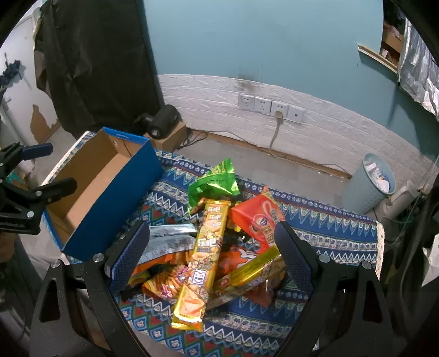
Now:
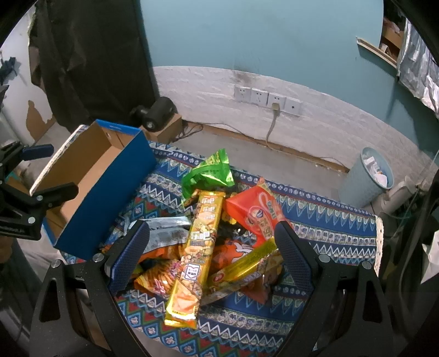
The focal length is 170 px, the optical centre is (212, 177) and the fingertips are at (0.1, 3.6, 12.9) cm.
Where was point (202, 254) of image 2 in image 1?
[208, 260]
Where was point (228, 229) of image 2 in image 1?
[233, 236]
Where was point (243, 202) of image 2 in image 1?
[248, 210]
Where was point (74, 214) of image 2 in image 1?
[82, 221]
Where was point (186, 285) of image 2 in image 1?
[193, 289]
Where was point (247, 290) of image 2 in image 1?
[251, 294]
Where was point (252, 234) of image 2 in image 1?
[256, 241]
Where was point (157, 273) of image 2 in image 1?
[164, 279]
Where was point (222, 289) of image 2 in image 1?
[227, 293]
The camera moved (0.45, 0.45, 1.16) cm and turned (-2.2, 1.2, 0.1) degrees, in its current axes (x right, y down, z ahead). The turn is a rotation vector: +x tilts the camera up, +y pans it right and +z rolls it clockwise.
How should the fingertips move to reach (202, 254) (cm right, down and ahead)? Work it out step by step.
Match in image 1: (208, 260)
Lens distortion: small
With the camera's turn undone = (208, 260) rotated by (2.2, -1.2, -0.1) degrees = (205, 252)
Parallax in x = 205 - 202 = 3 px, too small to triangulate
Depth by eye ≈ 21.5 cm
Right of the camera ≈ -1.4 cm
Down from the camera ≈ 10.5 cm
From the fingertips = (right, down, depth) - fingertips = (-1.4, 10.5, 21.5) - (0.1, 3.6, 12.9) = (-1.5, 6.9, 8.6) cm
Between the fingers? no
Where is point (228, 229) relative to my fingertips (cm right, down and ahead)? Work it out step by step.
Match in image 1: (233, 236)
Lens distortion: small
With the camera's turn undone = (233, 236) rotated by (2.2, -1.2, -0.1) degrees = (229, 229)
Parallax in x = 229 - 228 = 1 px, too small to triangulate
Depth by eye ≈ 32.6 cm
Right of the camera ≈ 3.1 cm
Down from the camera ≈ 10.3 cm
From the fingertips = (right, down, depth) - fingertips = (3.1, 10.3, 32.6) - (0.1, 3.6, 12.9) = (3.0, 6.7, 19.7) cm
Between the fingers? no
